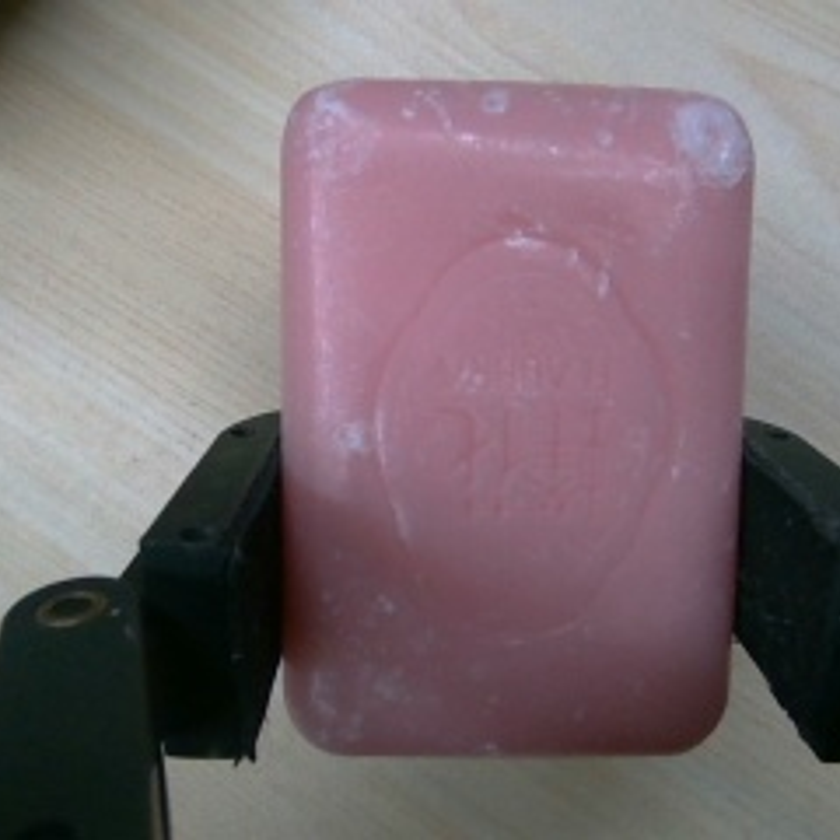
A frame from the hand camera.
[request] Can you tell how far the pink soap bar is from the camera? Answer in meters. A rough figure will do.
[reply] In this image, the depth of the pink soap bar is roughly 0.08 metres.
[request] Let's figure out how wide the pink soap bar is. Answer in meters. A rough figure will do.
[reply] In reality, the pink soap bar is 0.05 metres wide.
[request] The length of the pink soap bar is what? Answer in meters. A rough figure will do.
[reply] Judging from the image, the pink soap bar is about 0.07 metres long.
